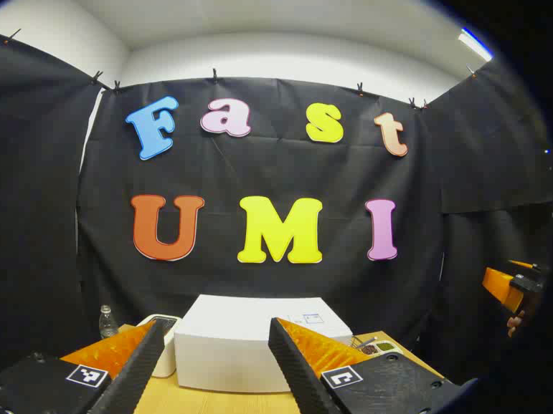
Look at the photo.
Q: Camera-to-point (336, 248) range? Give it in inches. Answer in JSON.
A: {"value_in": 34.3}
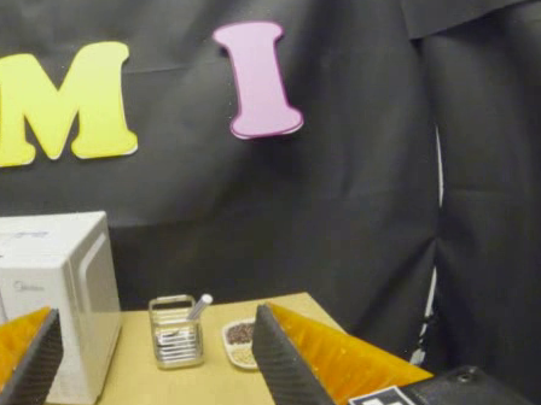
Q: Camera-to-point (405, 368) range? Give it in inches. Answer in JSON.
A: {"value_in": 4.1}
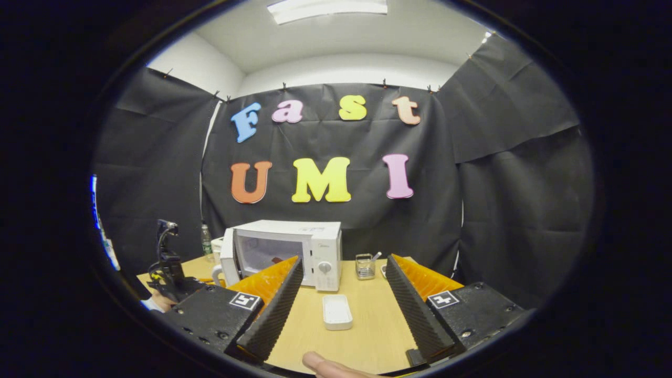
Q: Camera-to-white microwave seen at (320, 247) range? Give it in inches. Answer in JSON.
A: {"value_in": 20.4}
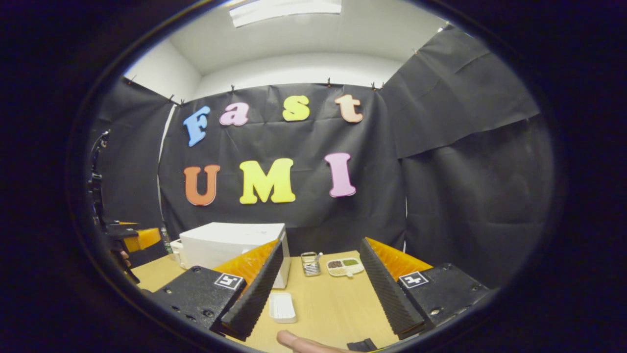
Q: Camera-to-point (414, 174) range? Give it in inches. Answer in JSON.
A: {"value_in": 31.2}
